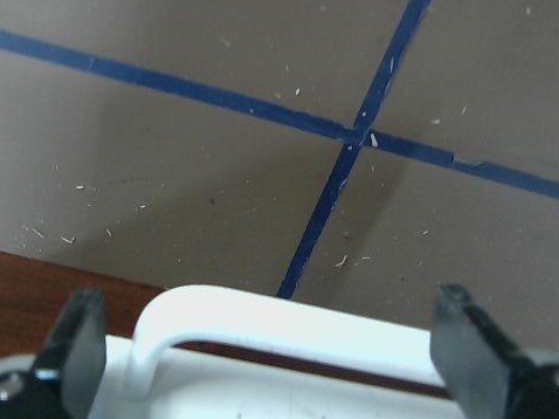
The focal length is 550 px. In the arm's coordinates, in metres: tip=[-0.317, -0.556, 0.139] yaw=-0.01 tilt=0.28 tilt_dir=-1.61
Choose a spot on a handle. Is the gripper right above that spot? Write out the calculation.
Handle: at (212, 314)
Where the gripper would land: (267, 293)
Error right in the picture ≈ -0.016 m
Error up in the picture ≈ 0.002 m
Picture right, in the arm's axes = (cos(yaw), sin(yaw)) = (cos(-0.01), sin(-0.01)) = (1.000, -0.010)
Picture up, in the arm's axes = (-sin(yaw), cos(yaw)) = (0.010, 1.000)
Move = error right × picture right + error up × picture up = -0.016 × (1.000, -0.010) + 0.002 × (0.010, 1.000) = (-0.016, 0.002) m
Target = tip + move = (-0.317, -0.556) + (-0.016, 0.002) = (-0.333, -0.554) m
Length of the move = √((-0.016)² + 0.002²) = 0.016 m
Lined up (within 0.02 m)? 0.016 < 0.02, so yes
